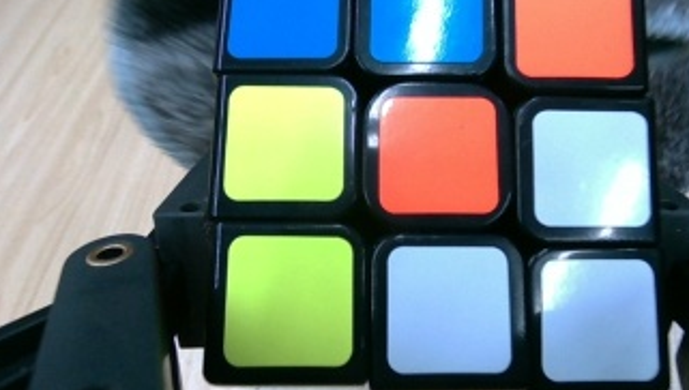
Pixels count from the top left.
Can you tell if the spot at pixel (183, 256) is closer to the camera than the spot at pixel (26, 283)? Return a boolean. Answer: true
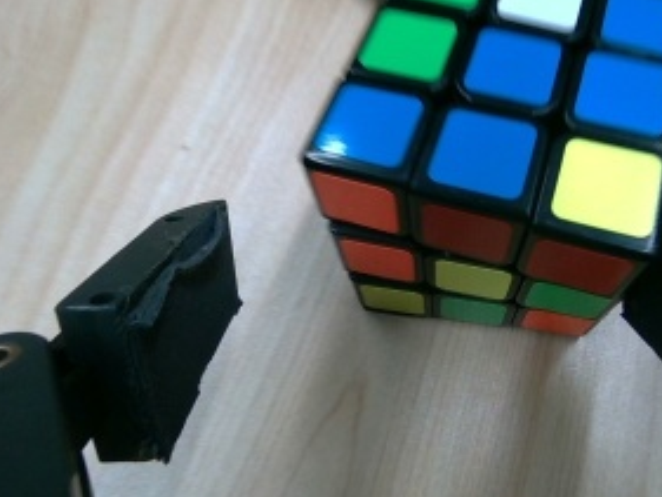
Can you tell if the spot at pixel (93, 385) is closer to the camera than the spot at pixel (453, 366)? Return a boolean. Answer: true
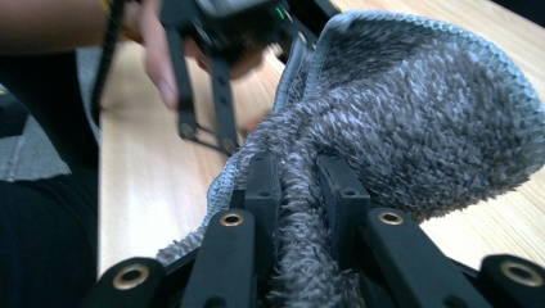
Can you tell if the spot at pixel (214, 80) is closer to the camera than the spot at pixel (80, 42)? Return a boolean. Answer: true
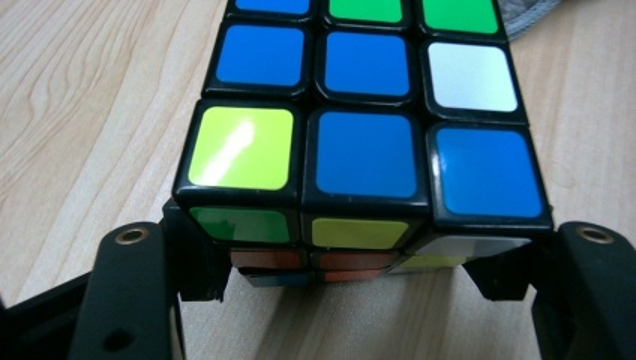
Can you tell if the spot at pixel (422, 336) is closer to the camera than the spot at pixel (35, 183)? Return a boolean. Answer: true
